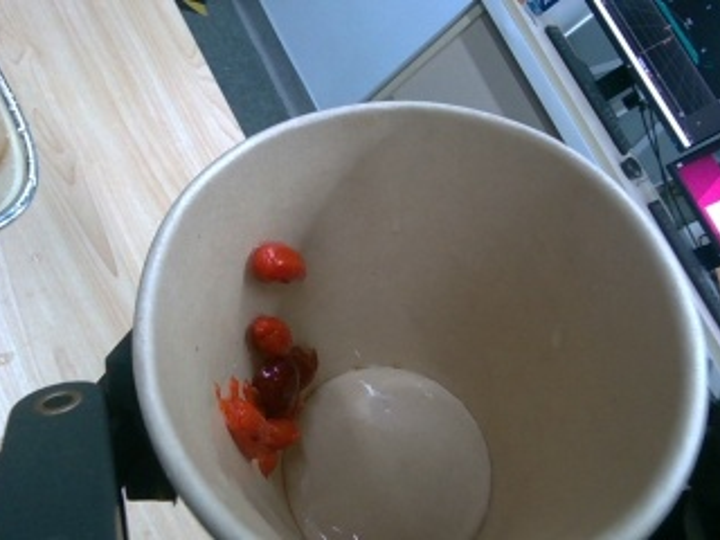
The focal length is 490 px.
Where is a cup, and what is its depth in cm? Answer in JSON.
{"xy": [489, 259], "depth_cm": 10.9}
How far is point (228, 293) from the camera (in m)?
0.10
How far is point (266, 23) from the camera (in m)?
1.70
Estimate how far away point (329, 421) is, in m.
0.13
